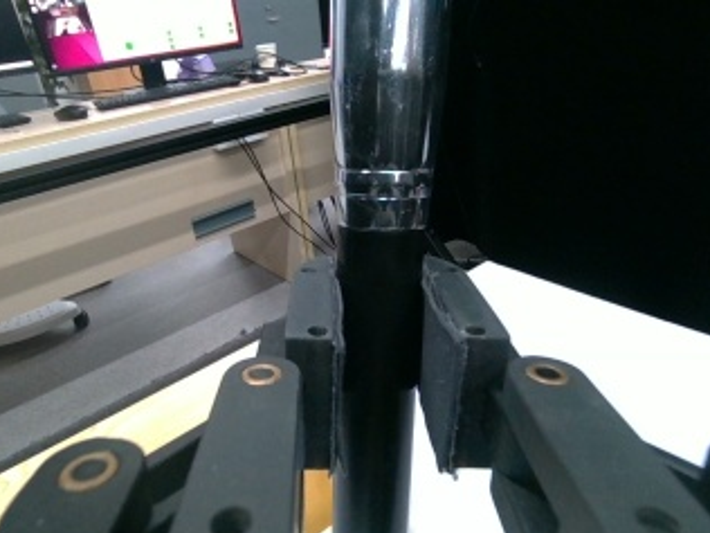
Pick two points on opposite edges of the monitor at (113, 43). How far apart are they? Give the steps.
Physical span ≈ 59.5 cm
Endpoints: (41, 43), (241, 43)
Span in the image = 241 − 41 = 200 px
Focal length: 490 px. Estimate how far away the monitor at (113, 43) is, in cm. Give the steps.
Distance from the camera = focal length × physical span / span in the image = 490 × 59.5 / 200 = 145.8 cm
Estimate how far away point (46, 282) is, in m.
1.26
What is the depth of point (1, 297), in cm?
120.7
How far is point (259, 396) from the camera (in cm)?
6.5
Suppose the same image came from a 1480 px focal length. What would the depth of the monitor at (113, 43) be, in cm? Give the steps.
Distance from the camera = focal length × physical span / span in the image = 1480 × 59.5 / 200 = 440.3 cm
